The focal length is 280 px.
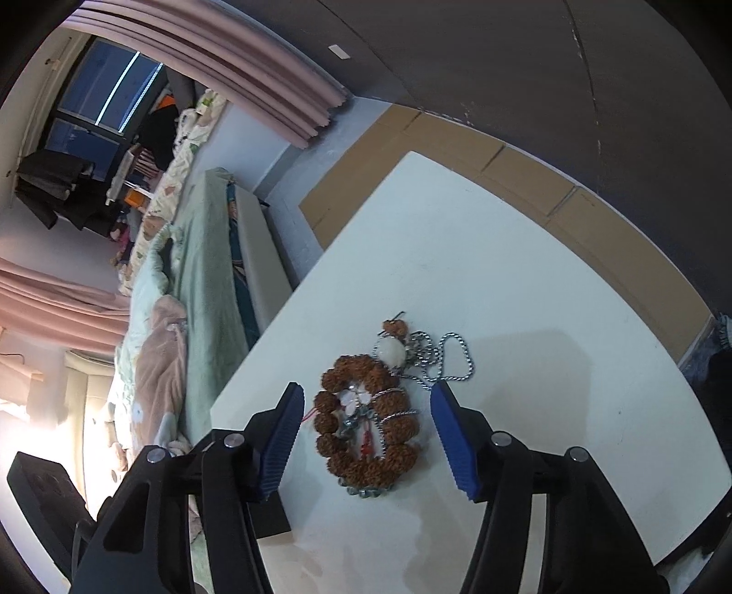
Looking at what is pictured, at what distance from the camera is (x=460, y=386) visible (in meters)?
0.159

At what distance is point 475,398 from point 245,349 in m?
0.516

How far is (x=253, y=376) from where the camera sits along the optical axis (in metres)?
0.308

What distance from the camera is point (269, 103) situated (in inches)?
41.75

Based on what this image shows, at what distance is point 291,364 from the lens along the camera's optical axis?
0.267 metres

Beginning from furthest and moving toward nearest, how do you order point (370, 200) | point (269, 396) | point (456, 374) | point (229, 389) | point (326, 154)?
1. point (326, 154)
2. point (229, 389)
3. point (269, 396)
4. point (370, 200)
5. point (456, 374)

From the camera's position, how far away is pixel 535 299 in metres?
0.139

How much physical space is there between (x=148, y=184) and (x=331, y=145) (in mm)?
1580

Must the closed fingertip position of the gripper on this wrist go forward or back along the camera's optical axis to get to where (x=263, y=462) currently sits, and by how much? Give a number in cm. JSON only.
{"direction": "back", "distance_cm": 5.8}

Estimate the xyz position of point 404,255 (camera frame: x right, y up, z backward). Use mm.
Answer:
(29, 44, -210)

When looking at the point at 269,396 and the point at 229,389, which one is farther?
the point at 229,389

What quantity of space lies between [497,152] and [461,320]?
0.752 m

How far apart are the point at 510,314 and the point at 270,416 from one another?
0.135 m

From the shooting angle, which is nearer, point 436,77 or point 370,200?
point 370,200

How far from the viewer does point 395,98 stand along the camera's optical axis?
0.964 meters

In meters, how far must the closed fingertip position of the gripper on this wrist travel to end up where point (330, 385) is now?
0.085

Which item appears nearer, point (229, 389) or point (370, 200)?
point (370, 200)

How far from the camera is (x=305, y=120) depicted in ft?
4.047

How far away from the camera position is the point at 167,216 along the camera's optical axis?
134.0 centimetres

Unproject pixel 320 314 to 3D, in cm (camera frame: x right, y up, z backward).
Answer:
(-4.2, -0.1, -25.7)

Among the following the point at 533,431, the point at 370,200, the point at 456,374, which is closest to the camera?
the point at 533,431

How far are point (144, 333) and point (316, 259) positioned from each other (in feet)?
2.297

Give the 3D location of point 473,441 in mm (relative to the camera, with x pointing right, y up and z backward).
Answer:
(33, -39, -76)

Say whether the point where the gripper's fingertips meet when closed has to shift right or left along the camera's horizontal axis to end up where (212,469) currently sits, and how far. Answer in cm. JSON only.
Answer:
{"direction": "left", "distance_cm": 4.3}

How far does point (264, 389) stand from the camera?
28.7 centimetres

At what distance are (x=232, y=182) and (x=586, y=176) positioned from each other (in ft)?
5.167

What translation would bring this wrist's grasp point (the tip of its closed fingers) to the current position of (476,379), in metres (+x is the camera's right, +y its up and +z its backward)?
(0.064, -0.002, -0.023)
